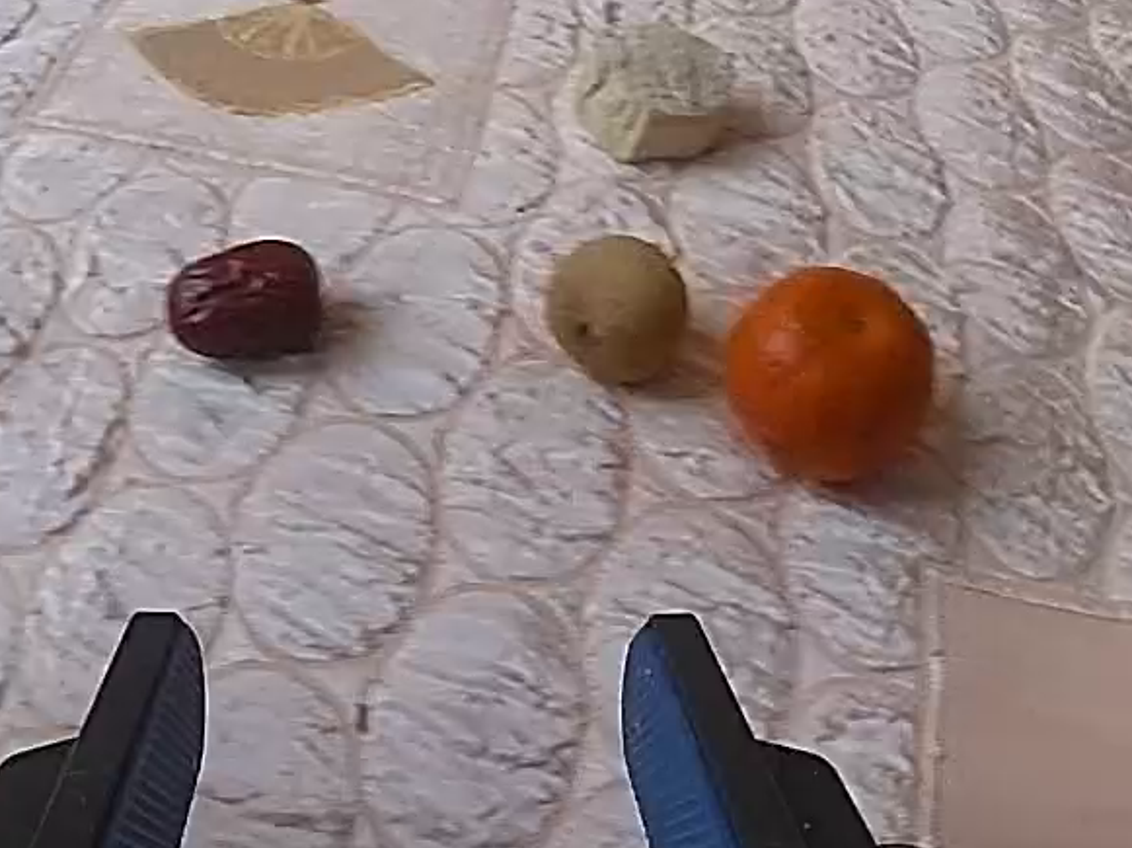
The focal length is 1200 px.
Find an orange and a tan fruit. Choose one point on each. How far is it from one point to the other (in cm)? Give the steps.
Orange: at (832, 363), depth ≈ 17.3 cm
Tan fruit: at (616, 303), depth ≈ 19.3 cm
Offset across the image ≈ 3.2 cm
Depth offset = 19.3 - 17.3 = 2.0 cm
Total distance = √(offset across the image² + depth offset²) = √(3.2² + 2.0²) = 3.8 cm
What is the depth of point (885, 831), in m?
0.147
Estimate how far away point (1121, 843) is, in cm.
14.0
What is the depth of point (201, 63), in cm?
27.6
